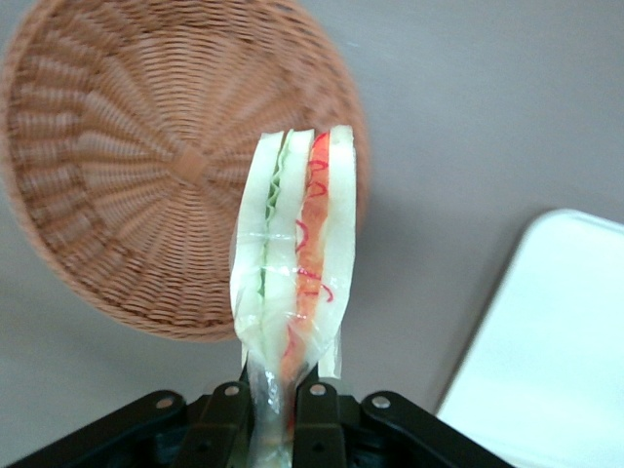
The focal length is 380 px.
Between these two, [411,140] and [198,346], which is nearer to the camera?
[411,140]

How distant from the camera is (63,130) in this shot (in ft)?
1.05

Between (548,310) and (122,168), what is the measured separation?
40.9 centimetres

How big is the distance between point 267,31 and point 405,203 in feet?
0.58

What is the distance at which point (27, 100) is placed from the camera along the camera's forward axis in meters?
0.29

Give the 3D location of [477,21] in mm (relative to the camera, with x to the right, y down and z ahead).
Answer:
(126, -168, 290)

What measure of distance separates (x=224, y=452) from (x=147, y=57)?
1.037 feet

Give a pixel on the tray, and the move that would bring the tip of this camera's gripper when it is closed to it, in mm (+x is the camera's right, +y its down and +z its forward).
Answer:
(557, 340), offset (243, 44, 194)

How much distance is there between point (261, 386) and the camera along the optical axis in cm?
12.5

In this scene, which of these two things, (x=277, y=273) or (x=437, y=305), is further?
(x=437, y=305)

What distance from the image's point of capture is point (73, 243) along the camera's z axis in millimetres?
332

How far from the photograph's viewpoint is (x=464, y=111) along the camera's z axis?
30.9 centimetres

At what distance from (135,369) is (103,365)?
36 millimetres

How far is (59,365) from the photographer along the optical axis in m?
0.42

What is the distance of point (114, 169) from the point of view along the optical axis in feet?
1.10

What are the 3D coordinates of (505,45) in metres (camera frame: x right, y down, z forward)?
(0.149, -0.151, 0.293)

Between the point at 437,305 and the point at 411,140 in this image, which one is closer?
the point at 411,140

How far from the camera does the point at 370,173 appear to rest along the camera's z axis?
32.9 centimetres

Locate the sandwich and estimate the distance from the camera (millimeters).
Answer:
(295, 259), 138 millimeters

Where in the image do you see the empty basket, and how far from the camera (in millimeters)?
(127, 147), 328 millimeters
